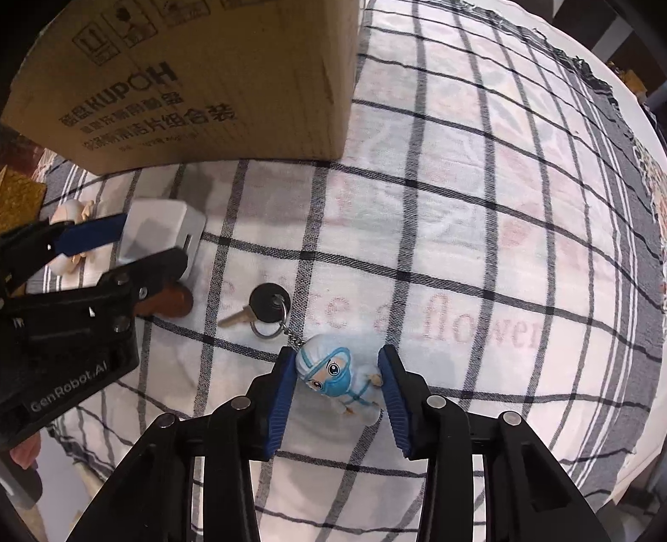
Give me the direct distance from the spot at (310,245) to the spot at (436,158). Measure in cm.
9.6 cm
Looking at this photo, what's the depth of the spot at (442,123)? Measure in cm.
14.9 cm
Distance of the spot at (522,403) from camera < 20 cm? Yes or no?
Yes
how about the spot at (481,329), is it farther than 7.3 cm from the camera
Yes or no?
Yes
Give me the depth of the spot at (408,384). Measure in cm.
8.4 cm
